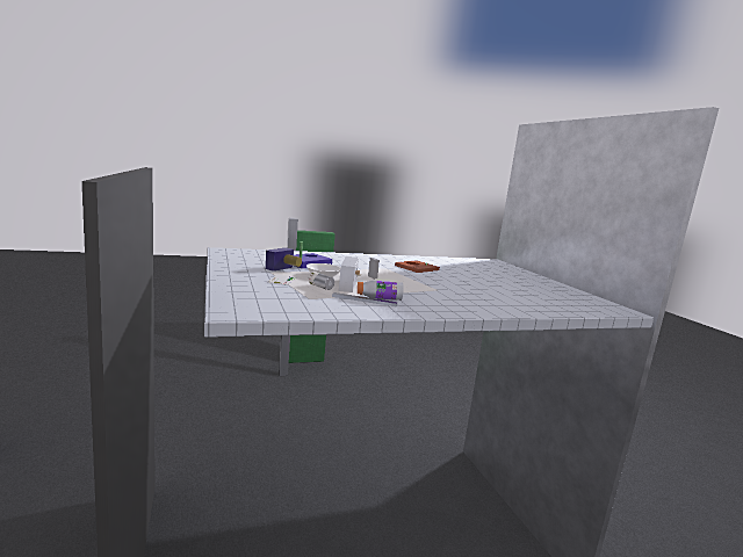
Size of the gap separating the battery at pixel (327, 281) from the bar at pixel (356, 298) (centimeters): 3.8 centimeters
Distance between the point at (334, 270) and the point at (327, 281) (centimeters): 11.4 centimeters
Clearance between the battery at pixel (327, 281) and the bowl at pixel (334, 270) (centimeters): 4.1 centimeters
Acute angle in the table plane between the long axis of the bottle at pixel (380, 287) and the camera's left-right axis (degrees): 4°
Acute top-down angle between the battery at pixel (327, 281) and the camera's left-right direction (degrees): 41°
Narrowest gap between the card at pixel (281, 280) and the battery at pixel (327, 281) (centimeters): 4.6 centimeters
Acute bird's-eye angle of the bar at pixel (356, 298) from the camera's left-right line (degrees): 11°
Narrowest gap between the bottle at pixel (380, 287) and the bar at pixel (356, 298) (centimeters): 0.9 centimeters
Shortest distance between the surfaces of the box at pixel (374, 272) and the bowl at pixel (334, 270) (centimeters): 8.4 centimeters
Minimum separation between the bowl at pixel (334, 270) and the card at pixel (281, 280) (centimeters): 4.0 centimeters
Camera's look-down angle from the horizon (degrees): 13°
